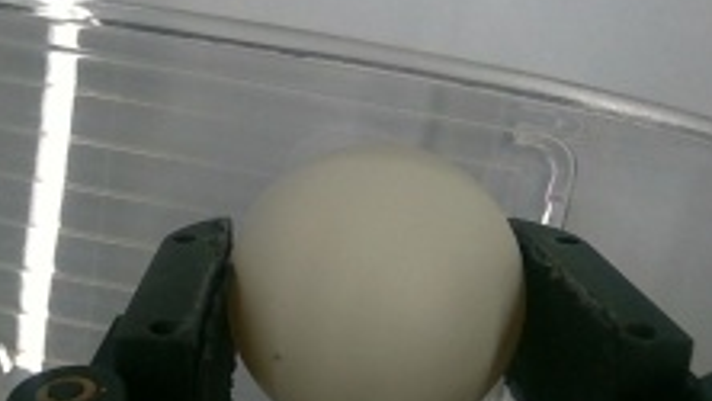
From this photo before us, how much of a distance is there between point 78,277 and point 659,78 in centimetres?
13.9

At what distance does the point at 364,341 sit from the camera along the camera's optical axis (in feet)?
0.241

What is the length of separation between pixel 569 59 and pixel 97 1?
0.339 feet

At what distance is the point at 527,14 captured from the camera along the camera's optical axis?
0.154 m

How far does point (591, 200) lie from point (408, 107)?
0.047 metres

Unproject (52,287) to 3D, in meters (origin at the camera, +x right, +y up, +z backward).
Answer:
(-0.072, -0.020, -0.159)

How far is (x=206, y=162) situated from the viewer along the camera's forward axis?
0.156 metres

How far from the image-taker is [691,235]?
0.164m

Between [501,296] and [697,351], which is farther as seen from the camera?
[697,351]

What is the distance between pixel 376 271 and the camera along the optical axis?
75mm

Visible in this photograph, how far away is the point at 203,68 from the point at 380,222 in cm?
8.9

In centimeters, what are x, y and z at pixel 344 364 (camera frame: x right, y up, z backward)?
(-0.1, -1.8, -7.4)

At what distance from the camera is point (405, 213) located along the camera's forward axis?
80 mm

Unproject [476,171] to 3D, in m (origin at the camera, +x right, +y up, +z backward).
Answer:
(0.026, 0.006, -0.158)

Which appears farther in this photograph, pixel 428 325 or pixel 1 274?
pixel 1 274

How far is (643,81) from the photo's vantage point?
158 millimetres

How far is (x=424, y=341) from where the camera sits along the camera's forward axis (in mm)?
74

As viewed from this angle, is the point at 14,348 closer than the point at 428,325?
No

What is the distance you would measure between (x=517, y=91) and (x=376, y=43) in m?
0.033

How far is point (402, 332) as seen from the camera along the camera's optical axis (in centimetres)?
7.4
